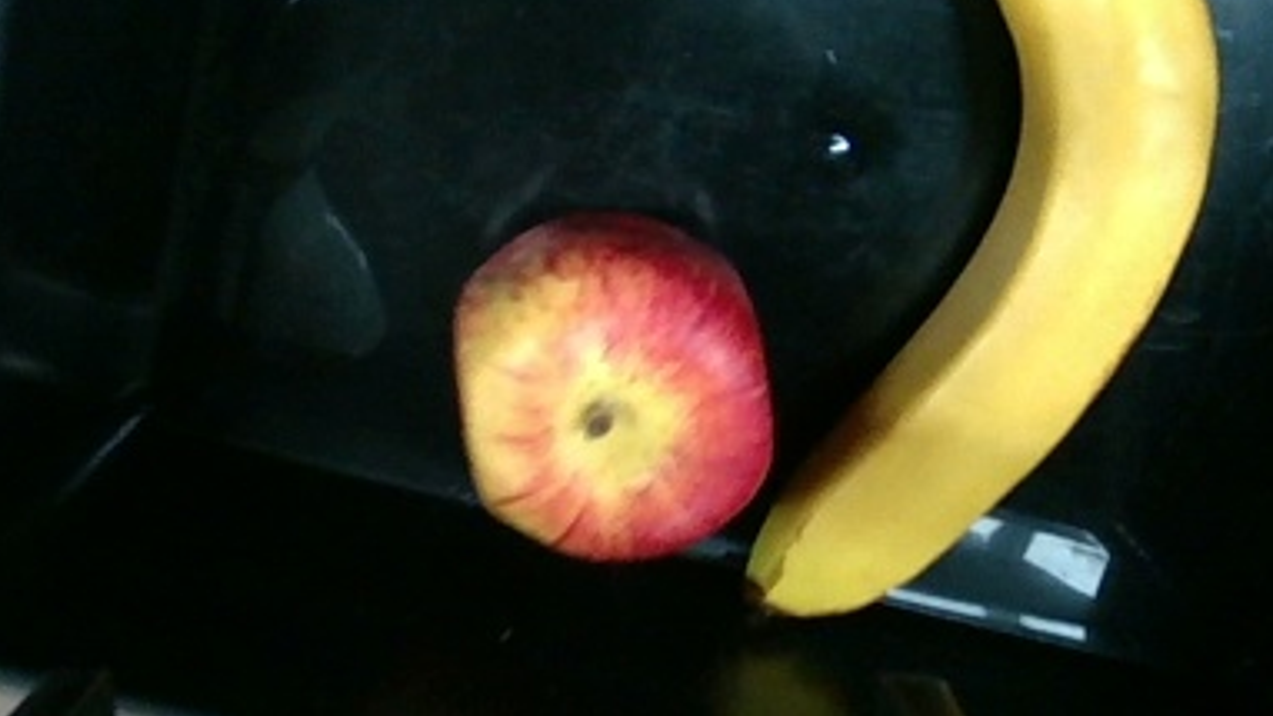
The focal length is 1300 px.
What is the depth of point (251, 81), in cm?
30.7
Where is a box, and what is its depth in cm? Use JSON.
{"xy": [104, 111], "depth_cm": 25.9}
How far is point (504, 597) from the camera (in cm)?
30.5
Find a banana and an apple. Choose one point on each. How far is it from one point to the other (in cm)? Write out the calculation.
Banana: pixel (1051, 228), depth ≈ 27.9 cm
Apple: pixel (608, 387), depth ≈ 25.5 cm
Gap in the image plane ≈ 10.2 cm
Depth gap = 27.9 − 25.5 = 2.4 cm
Distance = √(gap in the image plane² + depth gap²) = √(10.2² + 2.4²) = 10.5 cm
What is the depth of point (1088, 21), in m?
0.271
